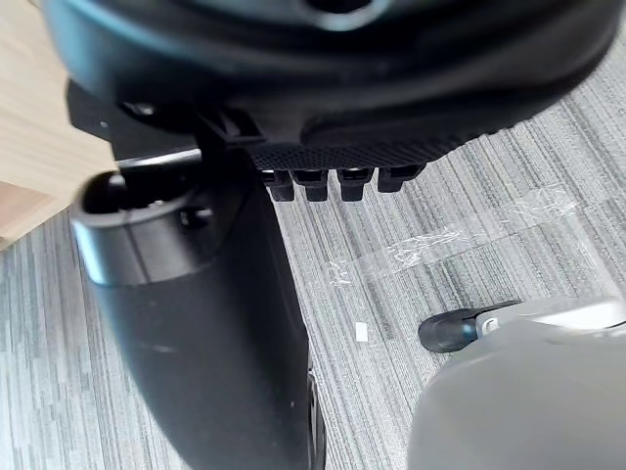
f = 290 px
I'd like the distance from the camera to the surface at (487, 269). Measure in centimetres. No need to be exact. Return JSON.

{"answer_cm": 55}

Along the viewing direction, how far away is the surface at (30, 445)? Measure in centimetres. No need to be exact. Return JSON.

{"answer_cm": 88}

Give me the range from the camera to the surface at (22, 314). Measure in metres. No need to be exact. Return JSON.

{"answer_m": 0.99}

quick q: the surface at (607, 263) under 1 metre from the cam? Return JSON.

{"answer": true}

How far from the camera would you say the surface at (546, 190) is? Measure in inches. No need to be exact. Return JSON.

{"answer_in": 21}

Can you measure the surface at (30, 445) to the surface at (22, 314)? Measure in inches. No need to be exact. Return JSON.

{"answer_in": 16}

